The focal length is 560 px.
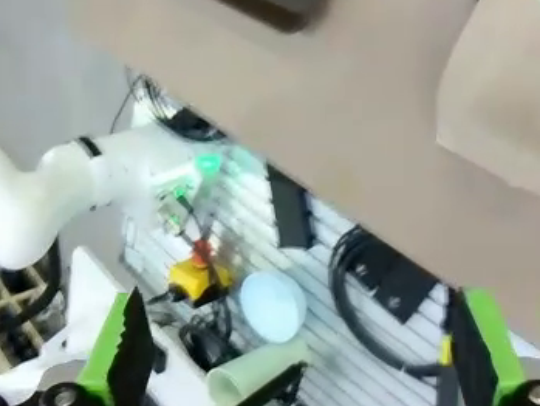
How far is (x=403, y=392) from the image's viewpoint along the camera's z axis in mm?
771

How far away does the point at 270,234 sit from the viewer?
878 millimetres

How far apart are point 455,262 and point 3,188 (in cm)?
56.2

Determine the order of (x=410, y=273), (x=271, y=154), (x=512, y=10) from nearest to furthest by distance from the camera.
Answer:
(x=512, y=10) < (x=271, y=154) < (x=410, y=273)

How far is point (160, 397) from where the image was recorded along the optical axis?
1.117 meters

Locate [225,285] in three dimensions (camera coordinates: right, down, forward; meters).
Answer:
(-0.077, 0.143, 0.959)

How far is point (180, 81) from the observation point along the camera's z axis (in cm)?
71.8

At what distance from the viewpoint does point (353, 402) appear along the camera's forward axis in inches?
33.27

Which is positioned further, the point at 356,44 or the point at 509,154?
the point at 356,44

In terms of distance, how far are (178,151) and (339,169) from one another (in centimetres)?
41.1

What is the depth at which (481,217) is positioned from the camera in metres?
0.481

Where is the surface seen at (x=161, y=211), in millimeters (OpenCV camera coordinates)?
(-182, 16, 934)

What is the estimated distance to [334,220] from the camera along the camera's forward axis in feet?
2.585

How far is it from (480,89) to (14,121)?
332.7 centimetres

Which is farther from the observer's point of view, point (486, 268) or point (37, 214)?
point (37, 214)

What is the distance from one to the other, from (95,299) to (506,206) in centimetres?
97.5

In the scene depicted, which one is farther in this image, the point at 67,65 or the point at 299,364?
the point at 67,65

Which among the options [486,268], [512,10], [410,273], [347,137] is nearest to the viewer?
[512,10]

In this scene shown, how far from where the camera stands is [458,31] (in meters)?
0.448

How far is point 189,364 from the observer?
1026mm

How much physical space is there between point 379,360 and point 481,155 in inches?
16.49

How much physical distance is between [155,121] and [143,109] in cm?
6.6

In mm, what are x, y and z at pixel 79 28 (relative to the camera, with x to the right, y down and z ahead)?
(-318, -282, 864)
